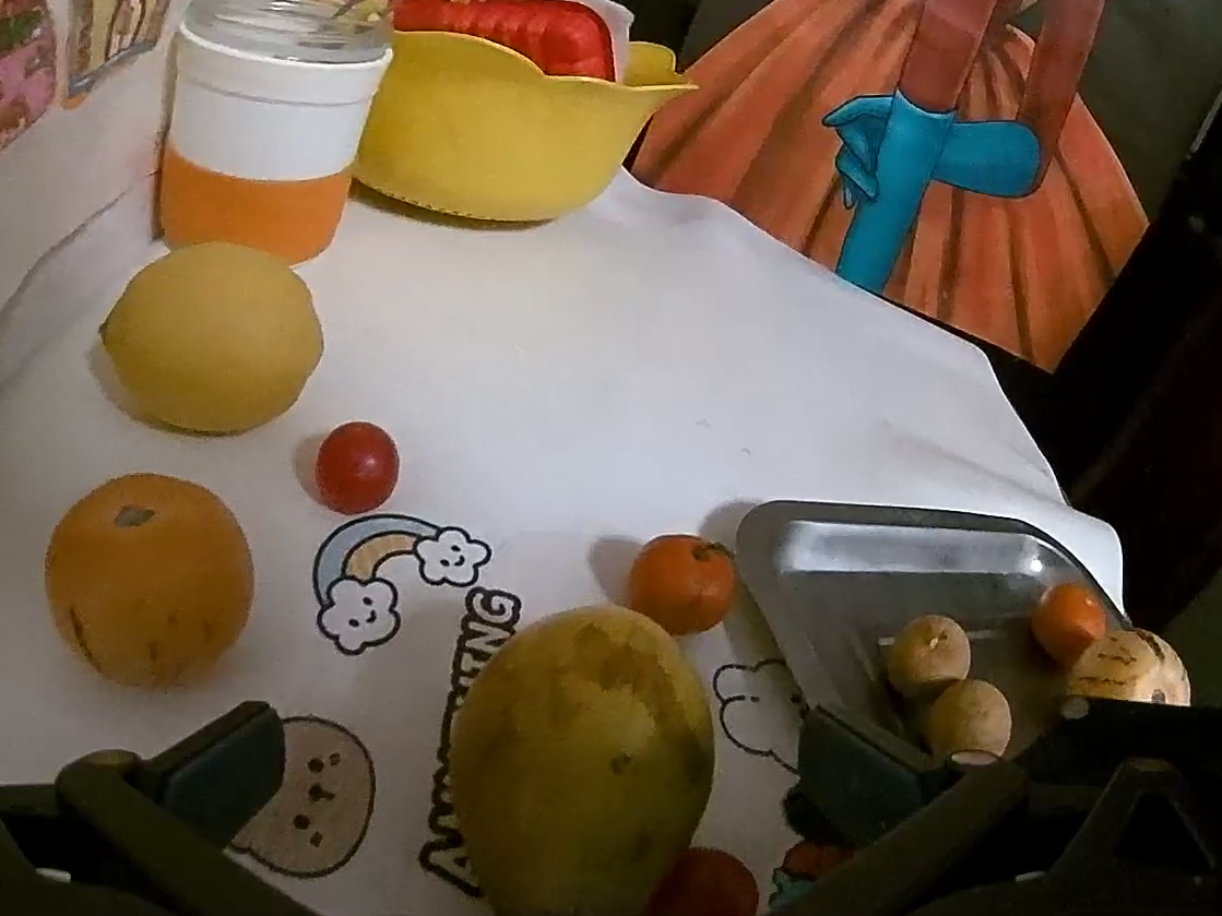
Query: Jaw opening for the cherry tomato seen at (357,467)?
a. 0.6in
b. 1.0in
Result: b
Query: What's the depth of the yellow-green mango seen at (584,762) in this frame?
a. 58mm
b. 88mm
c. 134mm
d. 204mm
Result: c
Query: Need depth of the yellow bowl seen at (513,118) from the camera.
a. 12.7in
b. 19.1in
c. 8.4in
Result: a
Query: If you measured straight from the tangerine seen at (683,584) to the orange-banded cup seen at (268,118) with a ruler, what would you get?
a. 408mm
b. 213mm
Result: b
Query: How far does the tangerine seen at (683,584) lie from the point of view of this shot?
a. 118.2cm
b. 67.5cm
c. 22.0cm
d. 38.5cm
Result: c
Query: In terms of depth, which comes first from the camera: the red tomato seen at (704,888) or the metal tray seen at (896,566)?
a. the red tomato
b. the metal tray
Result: a
